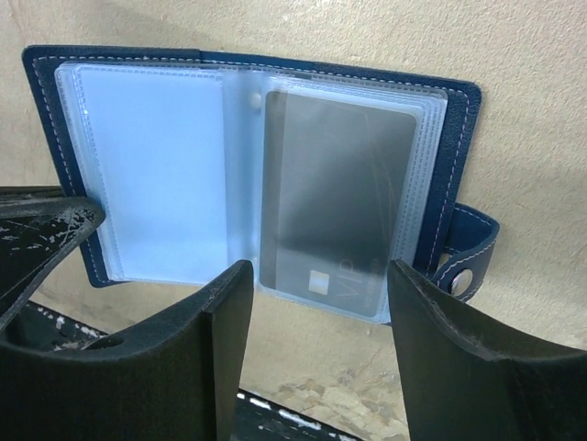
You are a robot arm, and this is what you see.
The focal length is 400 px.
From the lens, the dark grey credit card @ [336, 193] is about 0.150 metres away.
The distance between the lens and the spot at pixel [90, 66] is 0.141 metres.
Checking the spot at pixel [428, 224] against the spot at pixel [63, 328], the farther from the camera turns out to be the spot at pixel [63, 328].
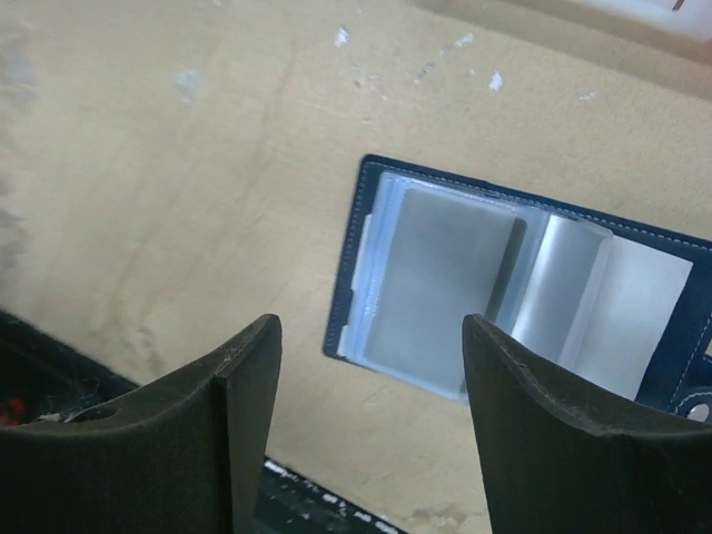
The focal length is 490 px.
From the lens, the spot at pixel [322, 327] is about 0.251 metres away.
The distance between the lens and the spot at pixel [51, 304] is 0.308 metres.
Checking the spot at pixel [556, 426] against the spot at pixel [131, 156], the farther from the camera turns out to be the spot at pixel [131, 156].
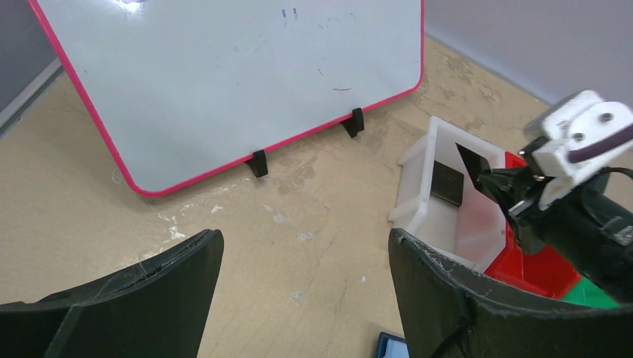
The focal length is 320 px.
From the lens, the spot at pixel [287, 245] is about 0.372 metres away.
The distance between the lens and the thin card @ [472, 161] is 0.396 metres.
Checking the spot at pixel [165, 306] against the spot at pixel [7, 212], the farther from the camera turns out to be the spot at pixel [7, 212].
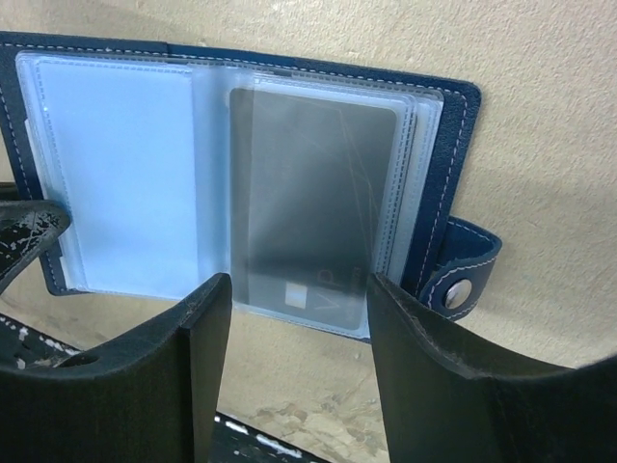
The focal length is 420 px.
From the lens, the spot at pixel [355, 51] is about 0.129 metres away.
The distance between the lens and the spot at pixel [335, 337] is 0.180 metres.
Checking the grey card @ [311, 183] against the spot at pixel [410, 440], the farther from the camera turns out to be the grey card @ [311, 183].
